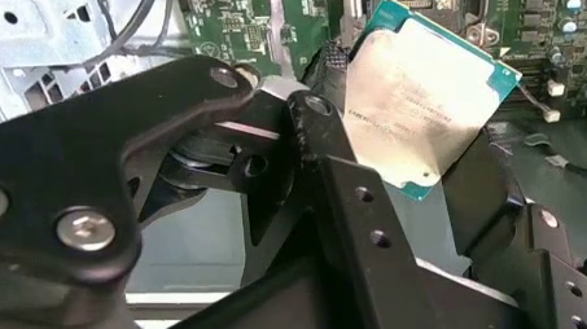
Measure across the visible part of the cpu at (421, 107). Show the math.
Real span ≈ 4.2 cm
Edges: (347, 64), (473, 138)
Span in pixels = √((473 − 347)² + (138 − 64)²) = 146 px
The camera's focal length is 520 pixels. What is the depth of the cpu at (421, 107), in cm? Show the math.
Depth = focal length × real span ÷ span in pixels = 520 × 4.2 ÷ 146 = 15.0 cm
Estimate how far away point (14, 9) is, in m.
0.229
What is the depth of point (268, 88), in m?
0.120
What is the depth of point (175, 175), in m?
0.099
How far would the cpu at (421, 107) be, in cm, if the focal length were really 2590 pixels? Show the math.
Depth = focal length × real span ÷ span in pixels = 2590 × 4.2 ÷ 146 = 74.5 cm
